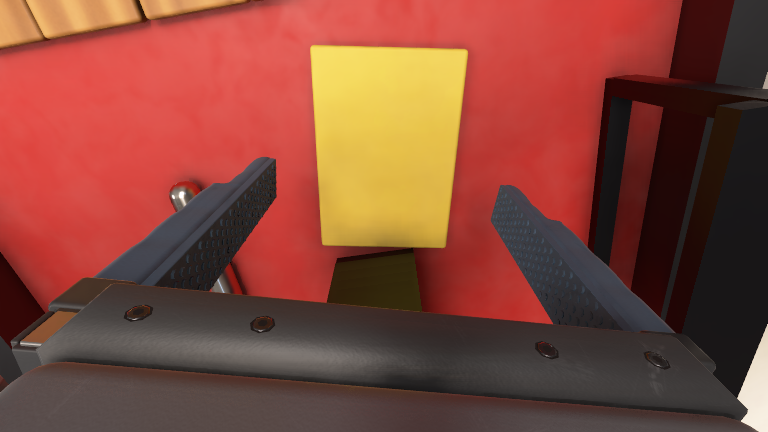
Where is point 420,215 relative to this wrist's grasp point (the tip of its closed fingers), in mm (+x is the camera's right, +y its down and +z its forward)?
(29, 14, 90)

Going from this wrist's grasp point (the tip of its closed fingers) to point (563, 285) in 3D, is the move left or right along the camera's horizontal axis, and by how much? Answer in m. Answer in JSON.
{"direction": "right", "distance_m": 0.064}

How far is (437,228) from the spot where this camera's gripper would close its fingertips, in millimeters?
108

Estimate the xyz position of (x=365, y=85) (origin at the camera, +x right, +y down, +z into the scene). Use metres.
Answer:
(-0.013, -0.093, 0.253)

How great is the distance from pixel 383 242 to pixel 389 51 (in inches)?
5.96

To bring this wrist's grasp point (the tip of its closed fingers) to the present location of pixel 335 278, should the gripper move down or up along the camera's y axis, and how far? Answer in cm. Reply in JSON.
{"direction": "down", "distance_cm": 6.7}

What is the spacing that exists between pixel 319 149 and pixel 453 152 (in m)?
0.104

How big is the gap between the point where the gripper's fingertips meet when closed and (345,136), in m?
0.082

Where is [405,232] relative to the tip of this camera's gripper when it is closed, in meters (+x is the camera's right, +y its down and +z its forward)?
(0.016, 0.029, 0.097)

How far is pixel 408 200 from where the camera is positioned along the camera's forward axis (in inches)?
11.47

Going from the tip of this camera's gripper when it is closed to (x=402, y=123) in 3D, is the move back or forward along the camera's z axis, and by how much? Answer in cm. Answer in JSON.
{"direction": "forward", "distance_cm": 5.6}

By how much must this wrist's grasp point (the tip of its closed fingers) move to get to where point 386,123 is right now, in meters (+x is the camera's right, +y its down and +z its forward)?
(0.000, -0.054, 0.056)

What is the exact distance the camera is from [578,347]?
0.247 ft

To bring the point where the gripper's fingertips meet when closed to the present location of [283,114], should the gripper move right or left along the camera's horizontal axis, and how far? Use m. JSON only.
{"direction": "left", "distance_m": 0.078}

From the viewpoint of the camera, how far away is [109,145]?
0.911 ft

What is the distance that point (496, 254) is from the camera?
32.1cm

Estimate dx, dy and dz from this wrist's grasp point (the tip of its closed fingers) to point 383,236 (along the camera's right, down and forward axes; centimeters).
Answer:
(-0.2, 3.3, 9.8)

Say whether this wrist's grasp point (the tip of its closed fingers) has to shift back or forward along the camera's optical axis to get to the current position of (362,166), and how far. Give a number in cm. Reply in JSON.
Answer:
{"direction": "forward", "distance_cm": 7.1}

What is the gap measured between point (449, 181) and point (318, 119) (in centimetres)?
11.3

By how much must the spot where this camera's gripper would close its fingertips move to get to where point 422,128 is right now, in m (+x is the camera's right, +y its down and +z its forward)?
(0.027, -0.051, 0.058)
